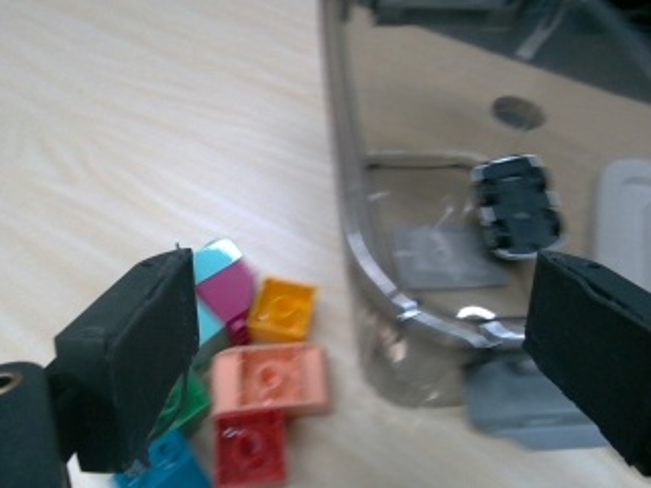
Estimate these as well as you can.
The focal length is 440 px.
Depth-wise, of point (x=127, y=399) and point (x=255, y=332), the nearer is point (x=127, y=399).
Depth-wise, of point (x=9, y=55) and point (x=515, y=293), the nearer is point (x=515, y=293).
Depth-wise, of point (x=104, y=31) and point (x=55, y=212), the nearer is point (x=55, y=212).
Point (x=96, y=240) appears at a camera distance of 12 inches.
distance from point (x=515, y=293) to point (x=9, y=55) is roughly 19 inches
